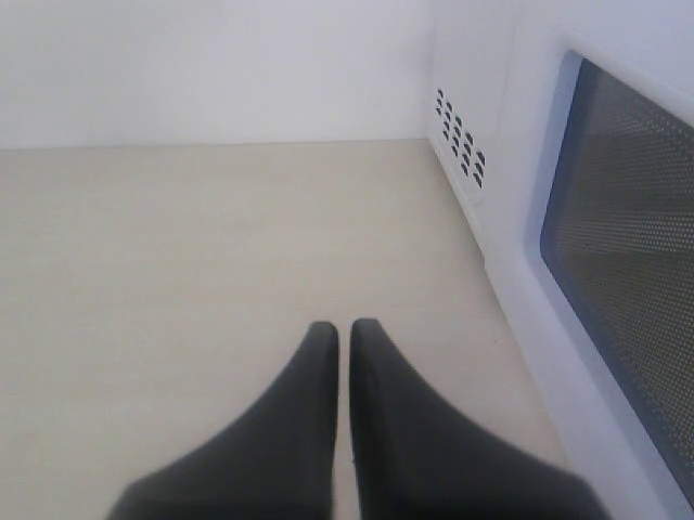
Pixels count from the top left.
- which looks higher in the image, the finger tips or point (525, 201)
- point (525, 201)
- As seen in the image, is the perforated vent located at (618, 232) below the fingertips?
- no
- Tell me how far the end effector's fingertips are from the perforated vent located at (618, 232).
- 17.7 cm
